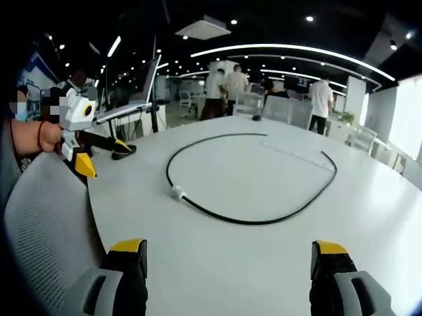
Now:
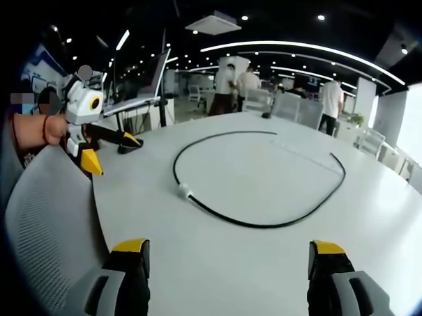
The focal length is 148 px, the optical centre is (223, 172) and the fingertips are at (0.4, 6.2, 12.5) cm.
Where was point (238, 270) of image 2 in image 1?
[234, 266]
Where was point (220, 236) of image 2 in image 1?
[214, 234]
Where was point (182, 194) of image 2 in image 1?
[175, 195]
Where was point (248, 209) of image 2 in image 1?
[241, 207]
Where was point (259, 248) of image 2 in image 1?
[253, 244]
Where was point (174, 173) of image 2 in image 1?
[167, 176]
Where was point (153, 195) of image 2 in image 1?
[148, 198]
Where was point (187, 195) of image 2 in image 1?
[181, 196]
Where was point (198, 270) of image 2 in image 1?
[194, 268]
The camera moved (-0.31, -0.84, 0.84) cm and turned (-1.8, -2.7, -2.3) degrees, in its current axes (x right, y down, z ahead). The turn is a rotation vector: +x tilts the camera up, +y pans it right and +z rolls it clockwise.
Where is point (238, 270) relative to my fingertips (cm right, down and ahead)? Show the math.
In image 1: (234, 266)
Lens distortion: too large to triangulate
Depth ≈ 16.3 cm
Right of the camera ≈ 2.0 cm
Down from the camera ≈ 12.9 cm
From the fingertips = (right, down, depth) - fingertips = (2.0, 12.9, 16.3) - (0.4, 6.2, 12.5) = (1.6, 6.7, 3.8) cm
Between the fingers? no
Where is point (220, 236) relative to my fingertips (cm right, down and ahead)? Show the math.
In image 1: (214, 234)
Lens distortion: small
Without the rotation = (214, 234) rotated by (1.8, 2.7, 2.3) degrees = (219, 228)
Parallax in y = 228 - 236 = -8 px, too small to triangulate
Depth ≈ 20.9 cm
Right of the camera ≈ -0.5 cm
Down from the camera ≈ 9.7 cm
From the fingertips = (right, down, depth) - fingertips = (-0.5, 9.7, 20.9) - (0.4, 6.2, 12.5) = (-0.9, 3.5, 8.4) cm
Between the fingers? no
